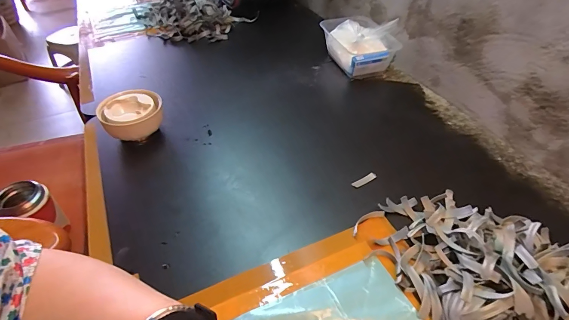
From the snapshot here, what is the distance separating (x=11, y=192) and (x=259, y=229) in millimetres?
576

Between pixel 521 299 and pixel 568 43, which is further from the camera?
pixel 568 43

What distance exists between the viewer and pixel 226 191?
432 millimetres

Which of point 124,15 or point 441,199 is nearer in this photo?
point 441,199

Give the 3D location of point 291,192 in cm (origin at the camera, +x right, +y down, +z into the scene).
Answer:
(0.9, 4.3, 42.8)

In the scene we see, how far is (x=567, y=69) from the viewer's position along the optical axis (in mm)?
408

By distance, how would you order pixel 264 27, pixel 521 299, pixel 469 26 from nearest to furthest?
pixel 521 299 → pixel 469 26 → pixel 264 27

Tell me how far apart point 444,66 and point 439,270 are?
384 millimetres

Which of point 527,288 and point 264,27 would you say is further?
point 264,27

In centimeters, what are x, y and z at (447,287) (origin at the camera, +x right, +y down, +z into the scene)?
(16.1, 12.6, 32.2)

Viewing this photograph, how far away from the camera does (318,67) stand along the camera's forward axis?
690mm

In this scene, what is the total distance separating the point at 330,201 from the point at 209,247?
16.0 centimetres

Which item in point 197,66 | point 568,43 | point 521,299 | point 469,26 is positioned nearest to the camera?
point 521,299

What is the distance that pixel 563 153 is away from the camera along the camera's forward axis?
43.5cm

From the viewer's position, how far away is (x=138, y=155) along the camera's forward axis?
49.1cm

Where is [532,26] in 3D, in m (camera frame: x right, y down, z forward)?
(0.329, -0.176, 0.432)

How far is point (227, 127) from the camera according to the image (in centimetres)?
53.6

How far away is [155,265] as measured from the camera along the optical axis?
0.354 m

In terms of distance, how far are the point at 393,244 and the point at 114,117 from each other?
422 mm

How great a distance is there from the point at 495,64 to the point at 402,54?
0.670 feet

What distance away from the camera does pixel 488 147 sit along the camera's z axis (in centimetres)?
49.4

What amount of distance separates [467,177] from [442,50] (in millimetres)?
250
